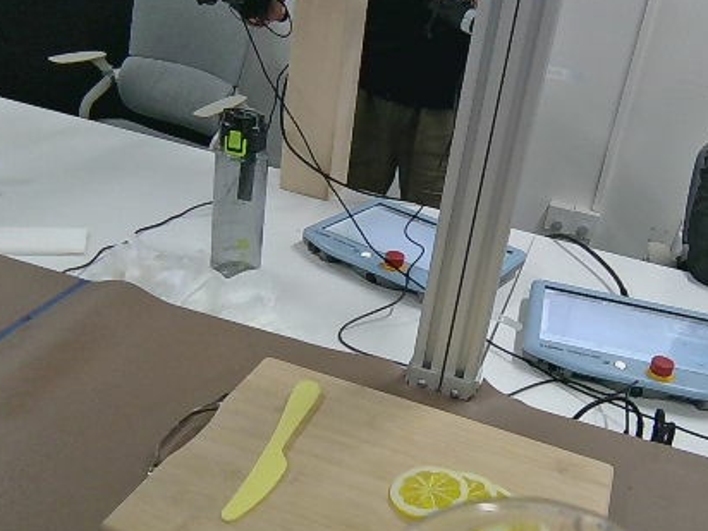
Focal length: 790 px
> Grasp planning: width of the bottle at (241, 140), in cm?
around 6.7 cm
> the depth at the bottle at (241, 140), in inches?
around 39.5 in
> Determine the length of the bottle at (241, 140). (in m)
around 0.225 m
